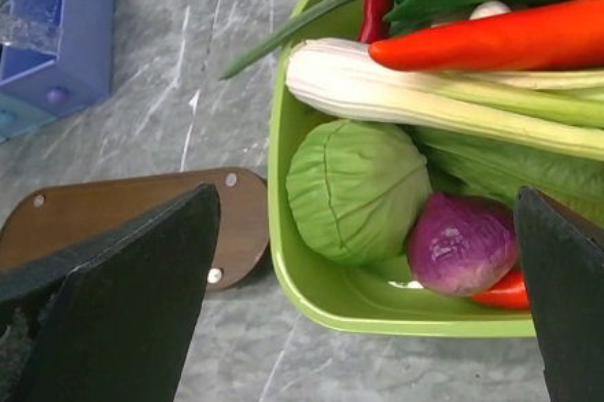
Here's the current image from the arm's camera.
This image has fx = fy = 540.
Query: Could you estimate how far the lime-green vegetable basket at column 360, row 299 is from the fingertips of the gripper?
Result: About 24.0 centimetres.
Query: how far is the carrot at column 603, row 30 in front of gripper along the direction its pointing
Result: About 17.0 centimetres.
Query: Where does the carrot at column 603, row 30 sit, left or right, with respect to the gripper?
Result: Right.
